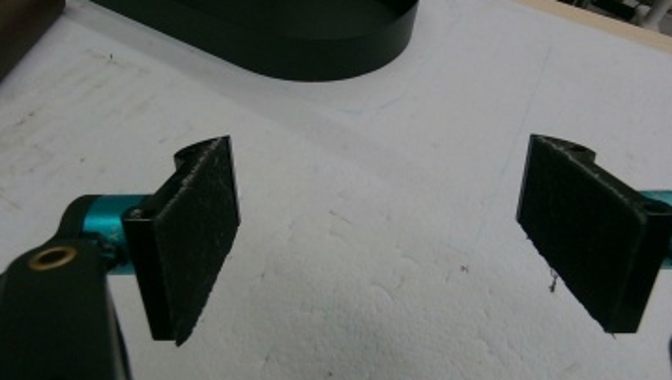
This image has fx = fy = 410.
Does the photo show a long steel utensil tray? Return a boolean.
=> false
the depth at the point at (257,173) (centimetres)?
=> 20.1 centimetres
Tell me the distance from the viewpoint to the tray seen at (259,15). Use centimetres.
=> 29.0 centimetres
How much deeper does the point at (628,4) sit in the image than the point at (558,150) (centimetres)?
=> 149.9 centimetres
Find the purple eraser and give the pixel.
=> I don't see any purple eraser in this image.
